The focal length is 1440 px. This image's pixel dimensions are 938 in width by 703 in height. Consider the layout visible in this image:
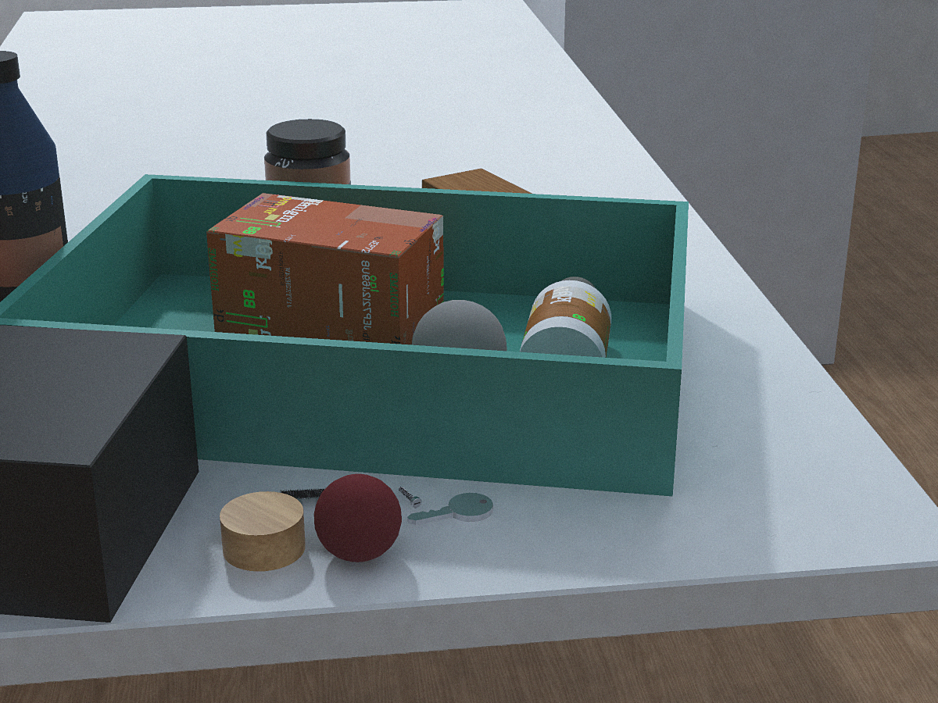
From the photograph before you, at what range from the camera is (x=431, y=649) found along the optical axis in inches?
27.07

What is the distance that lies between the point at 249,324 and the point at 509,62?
2.534ft

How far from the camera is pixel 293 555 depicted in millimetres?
704

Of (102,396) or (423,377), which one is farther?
(423,377)

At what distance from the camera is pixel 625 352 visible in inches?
36.13

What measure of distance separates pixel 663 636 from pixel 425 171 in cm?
77.2

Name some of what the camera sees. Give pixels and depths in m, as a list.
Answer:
- ball (357, 518): 0.682 m
- bolt (413, 499): 0.750 m

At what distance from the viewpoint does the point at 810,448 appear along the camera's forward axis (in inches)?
31.90

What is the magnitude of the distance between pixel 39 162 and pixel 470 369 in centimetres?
30.9

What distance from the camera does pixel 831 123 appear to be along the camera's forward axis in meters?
2.277

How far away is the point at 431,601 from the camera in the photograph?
0.678 metres

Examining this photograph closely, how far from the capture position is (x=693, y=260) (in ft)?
3.511

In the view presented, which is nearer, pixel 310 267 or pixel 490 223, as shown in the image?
pixel 310 267

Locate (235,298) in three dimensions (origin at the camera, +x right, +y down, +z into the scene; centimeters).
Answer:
(-15.0, -3.4, 92.5)

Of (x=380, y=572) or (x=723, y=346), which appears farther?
(x=723, y=346)

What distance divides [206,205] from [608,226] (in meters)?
0.281

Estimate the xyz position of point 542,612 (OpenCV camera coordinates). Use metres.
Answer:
(0.035, 0.124, 0.687)

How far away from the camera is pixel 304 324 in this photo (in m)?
0.915
